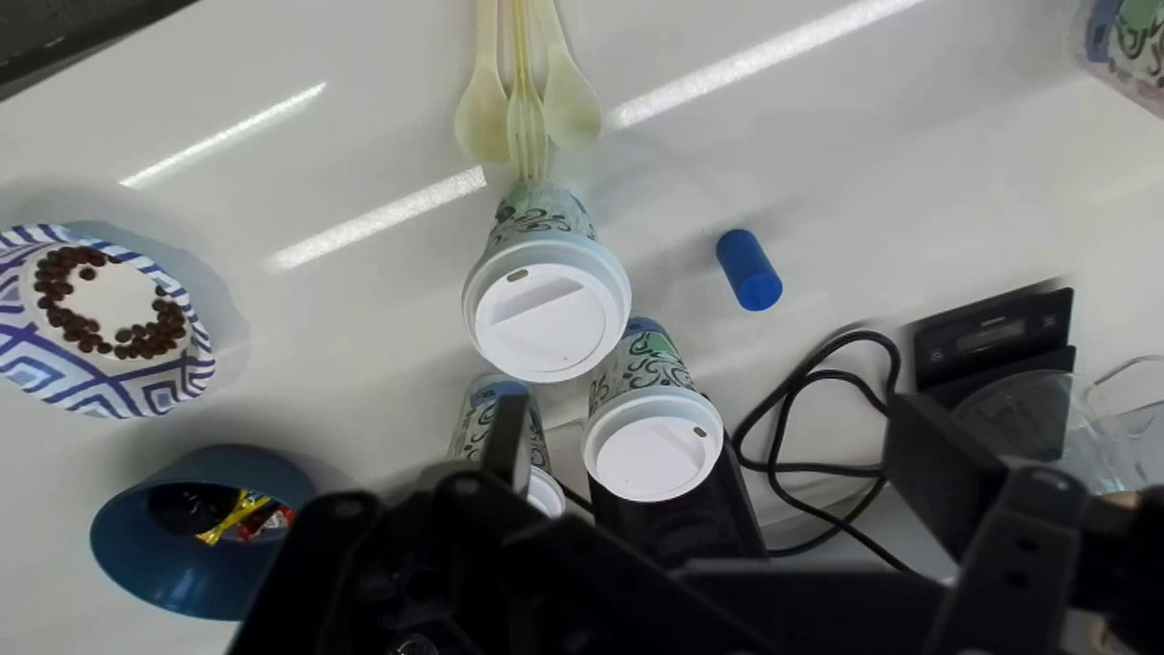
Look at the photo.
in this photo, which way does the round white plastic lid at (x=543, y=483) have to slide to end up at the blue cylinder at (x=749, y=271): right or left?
right
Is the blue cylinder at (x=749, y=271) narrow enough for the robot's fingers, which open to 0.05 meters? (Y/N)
Y
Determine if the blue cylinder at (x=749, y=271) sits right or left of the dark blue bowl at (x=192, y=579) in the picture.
right
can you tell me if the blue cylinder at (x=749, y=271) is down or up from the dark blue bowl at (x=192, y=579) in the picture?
up
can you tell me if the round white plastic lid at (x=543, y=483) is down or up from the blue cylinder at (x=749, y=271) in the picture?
down
